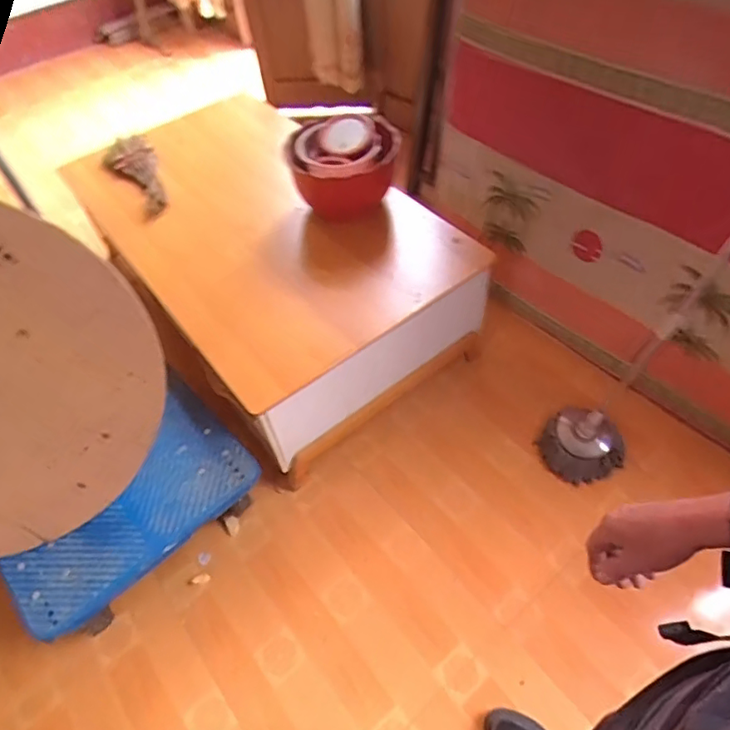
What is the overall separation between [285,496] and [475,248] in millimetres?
859

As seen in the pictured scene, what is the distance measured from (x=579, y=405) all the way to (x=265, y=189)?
1144 millimetres

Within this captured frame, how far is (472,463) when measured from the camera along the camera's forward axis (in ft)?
5.077

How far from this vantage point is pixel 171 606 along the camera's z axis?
1.348 metres

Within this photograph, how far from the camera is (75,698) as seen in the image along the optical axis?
1.257 metres

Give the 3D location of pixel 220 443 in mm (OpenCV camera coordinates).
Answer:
(-353, 192, 1340)

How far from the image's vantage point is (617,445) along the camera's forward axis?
60.83 inches

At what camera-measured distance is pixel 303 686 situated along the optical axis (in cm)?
124.9

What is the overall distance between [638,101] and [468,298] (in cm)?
62.3

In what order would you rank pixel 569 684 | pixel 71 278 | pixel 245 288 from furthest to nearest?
pixel 245 288 → pixel 569 684 → pixel 71 278

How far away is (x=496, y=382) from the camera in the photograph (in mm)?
1664

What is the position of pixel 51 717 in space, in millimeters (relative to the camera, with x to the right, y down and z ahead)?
(-710, 797, 1240)

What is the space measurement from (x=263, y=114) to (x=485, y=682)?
1.939 metres

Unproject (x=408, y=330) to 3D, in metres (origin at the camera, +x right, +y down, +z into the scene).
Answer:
(0.123, -0.097, 1.547)

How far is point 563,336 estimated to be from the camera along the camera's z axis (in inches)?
65.48

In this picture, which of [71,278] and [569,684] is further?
[569,684]

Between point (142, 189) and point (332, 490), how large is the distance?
1.115m

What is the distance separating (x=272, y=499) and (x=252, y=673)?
16.54 inches

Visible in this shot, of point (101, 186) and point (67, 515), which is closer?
point (67, 515)

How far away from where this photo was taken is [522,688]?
1.205 meters

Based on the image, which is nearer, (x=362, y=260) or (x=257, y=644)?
(x=257, y=644)

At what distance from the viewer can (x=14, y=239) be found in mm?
1014

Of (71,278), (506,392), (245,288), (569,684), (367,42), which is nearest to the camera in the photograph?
(71,278)
